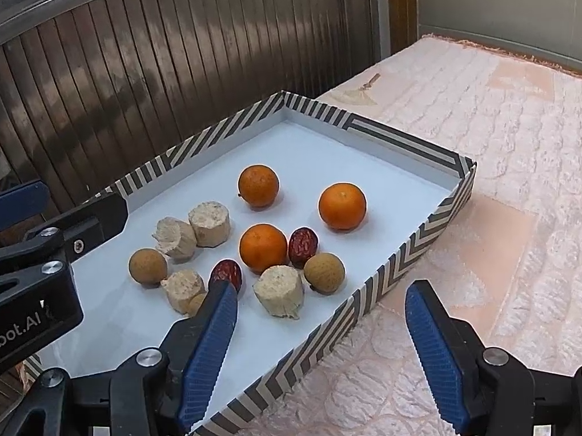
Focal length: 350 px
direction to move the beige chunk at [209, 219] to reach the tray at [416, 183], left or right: right
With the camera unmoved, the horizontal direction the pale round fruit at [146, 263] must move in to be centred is right.
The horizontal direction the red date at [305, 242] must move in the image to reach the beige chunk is left.
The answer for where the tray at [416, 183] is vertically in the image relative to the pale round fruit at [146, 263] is up.
